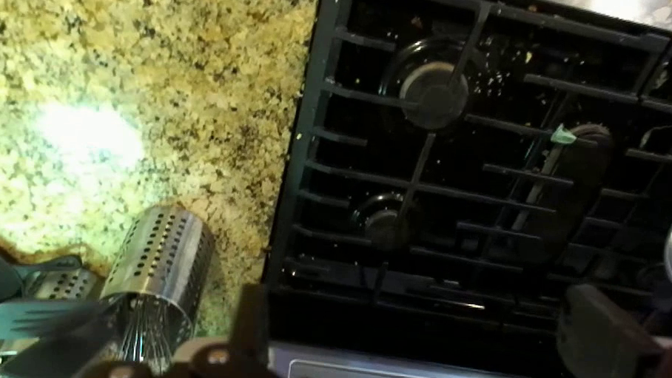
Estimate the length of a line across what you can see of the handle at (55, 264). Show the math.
Real span ≈ 9.6 cm
Opposite edges: (16, 272), (81, 260)
Span in the image = √((81 - 16)² + (272 - 260)²) = 66 px
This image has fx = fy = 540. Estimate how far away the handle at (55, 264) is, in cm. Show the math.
Distance = focal length × real span / span in the image = 540 × 9.6 / 66 = 78.5 cm
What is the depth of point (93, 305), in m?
0.61
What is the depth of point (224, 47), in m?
0.62
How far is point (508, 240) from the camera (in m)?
0.77
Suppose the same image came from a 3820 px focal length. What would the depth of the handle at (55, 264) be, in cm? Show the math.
Distance = focal length × real span / span in the image = 3820 × 9.6 / 66 = 555.6 cm
